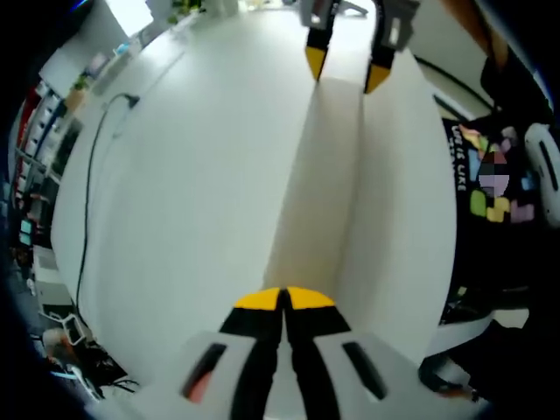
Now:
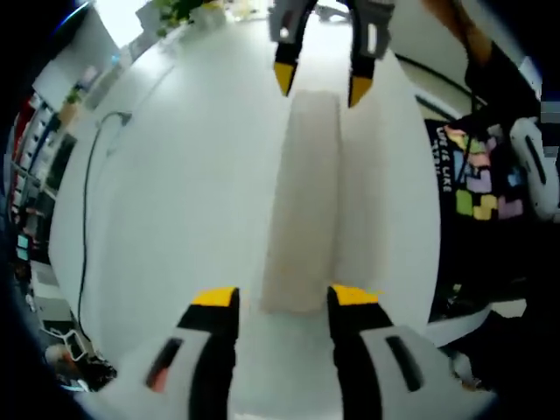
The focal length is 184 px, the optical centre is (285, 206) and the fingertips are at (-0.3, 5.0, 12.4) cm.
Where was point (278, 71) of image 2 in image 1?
[310, 55]
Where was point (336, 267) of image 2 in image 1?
[343, 268]
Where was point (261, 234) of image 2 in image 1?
[271, 229]
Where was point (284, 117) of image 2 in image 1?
[300, 109]
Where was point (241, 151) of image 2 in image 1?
[253, 140]
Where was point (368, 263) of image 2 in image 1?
[379, 263]
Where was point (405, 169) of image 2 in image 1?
[423, 163]
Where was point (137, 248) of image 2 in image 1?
[139, 236]
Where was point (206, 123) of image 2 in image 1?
[217, 110]
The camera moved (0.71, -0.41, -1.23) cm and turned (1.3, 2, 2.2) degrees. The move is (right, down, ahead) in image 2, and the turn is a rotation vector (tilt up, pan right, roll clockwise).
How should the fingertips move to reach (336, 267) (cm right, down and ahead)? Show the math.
In image 1: (343, 268)
Lens distortion: too large to triangulate
Depth by eye ~ 16.0 cm
Right of the camera ~ 4.7 cm
Down from the camera ~ 5.7 cm
Offset = (right, down, depth) - fingertips = (4.7, 5.7, 16.0) - (-0.3, 5.0, 12.4) = (5.0, 0.7, 3.6) cm
Between the fingers? no
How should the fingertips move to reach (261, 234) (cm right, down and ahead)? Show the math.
In image 1: (271, 229)
Lens distortion: small
Without the rotation = (271, 229) rotated by (-1.3, -2, -2.2) degrees = (265, 234)
Parallax in x = 265 - 261 = 4 px, too small to triangulate
Depth by eye ~ 17.5 cm
Right of the camera = (x - centre x) * depth / focal length = (261 - 285) * 17.5 / 184 = -2.3 cm
Down from the camera = (y - centre y) * depth / focal length = (234 - 206) * 17.5 / 184 = 2.7 cm
Offset = (right, down, depth) - fingertips = (-2.3, 2.7, 17.5) - (-0.3, 5.0, 12.4) = (-2.0, -2.3, 5.1) cm
Between the fingers? no
